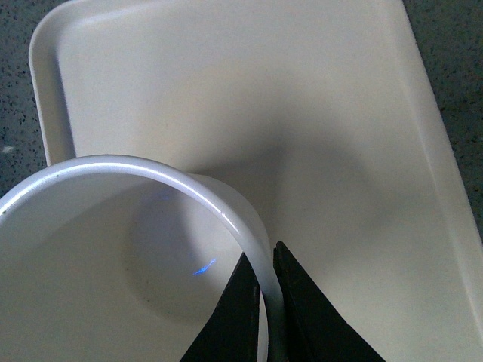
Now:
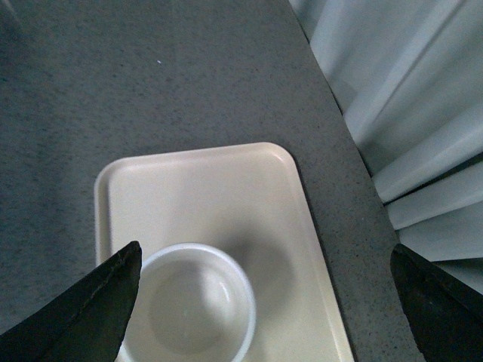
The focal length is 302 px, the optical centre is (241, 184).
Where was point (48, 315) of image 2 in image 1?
on the gripper
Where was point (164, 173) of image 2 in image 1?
[147, 24]
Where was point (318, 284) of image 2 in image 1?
[435, 199]
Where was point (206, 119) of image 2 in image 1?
out of view
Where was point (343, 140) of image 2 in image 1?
out of view
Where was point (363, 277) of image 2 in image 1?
out of view
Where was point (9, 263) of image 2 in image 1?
out of view
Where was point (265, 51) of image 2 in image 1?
out of view
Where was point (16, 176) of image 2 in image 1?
out of view
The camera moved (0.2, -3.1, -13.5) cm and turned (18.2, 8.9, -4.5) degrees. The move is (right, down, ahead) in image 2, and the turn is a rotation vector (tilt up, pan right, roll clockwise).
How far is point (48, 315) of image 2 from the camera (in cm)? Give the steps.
In image 1: it moves with the camera, so can't triangulate
Estimated depth ~ 6.7 cm
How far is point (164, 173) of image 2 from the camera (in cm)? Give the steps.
In image 1: (147, 24)
Lens distortion: small
Without the rotation = (147, 24) rotated by (-18.2, -8.9, 4.5) degrees = (115, 119)
Parallax in y = 119 - 173 = -54 px
Pixels from centre = 119 - 184 = -65 px
Depth = (focal length * move down - pixels from centre * move ahead) / parallax = (302 * (-3.1) - (-65) * (-13.5)) / (-54) = (-936.2 - 877.5) / (-54) = -1813.7 / (-54) = 33.6 cm
